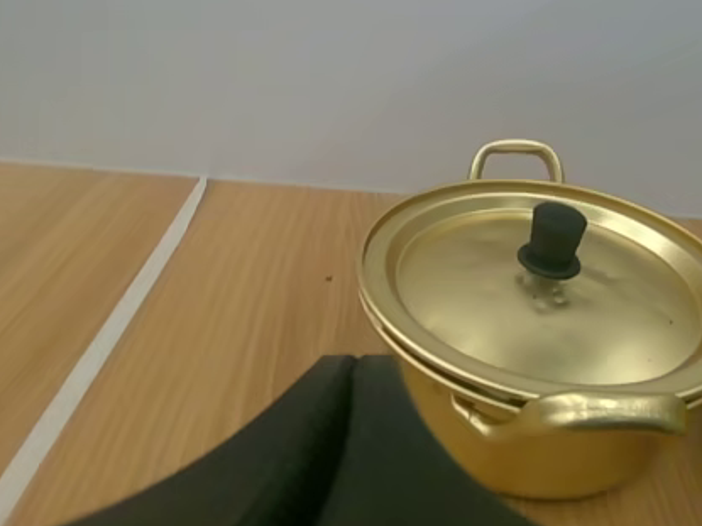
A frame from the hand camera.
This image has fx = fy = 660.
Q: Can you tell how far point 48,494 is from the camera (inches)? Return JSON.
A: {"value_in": 11}
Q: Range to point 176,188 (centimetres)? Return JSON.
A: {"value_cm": 49}
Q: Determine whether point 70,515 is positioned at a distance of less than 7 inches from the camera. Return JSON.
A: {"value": false}
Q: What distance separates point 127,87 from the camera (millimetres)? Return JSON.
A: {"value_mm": 474}
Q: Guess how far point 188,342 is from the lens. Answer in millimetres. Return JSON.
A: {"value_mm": 352}
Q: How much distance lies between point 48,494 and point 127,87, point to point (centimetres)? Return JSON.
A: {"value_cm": 29}
